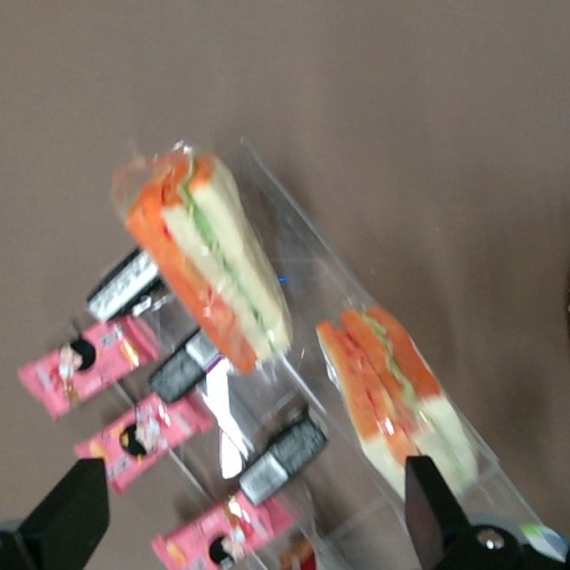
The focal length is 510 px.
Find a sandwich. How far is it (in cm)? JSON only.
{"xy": [179, 205], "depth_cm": 24.5}
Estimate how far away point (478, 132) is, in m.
0.49
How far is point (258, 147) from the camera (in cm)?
49.1
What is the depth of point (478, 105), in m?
0.48
